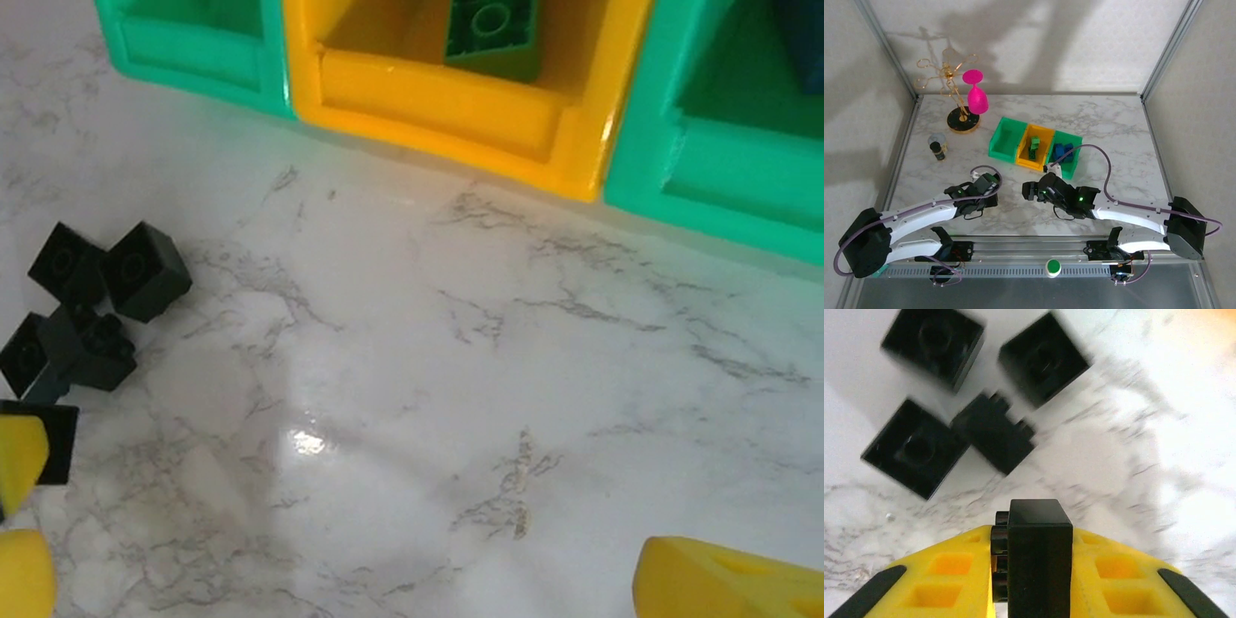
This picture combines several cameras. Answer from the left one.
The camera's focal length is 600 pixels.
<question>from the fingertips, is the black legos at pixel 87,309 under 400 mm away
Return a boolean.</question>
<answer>true</answer>
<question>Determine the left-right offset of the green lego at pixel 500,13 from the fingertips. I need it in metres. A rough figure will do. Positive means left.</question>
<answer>-0.05</answer>
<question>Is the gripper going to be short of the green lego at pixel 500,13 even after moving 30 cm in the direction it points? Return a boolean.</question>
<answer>false</answer>
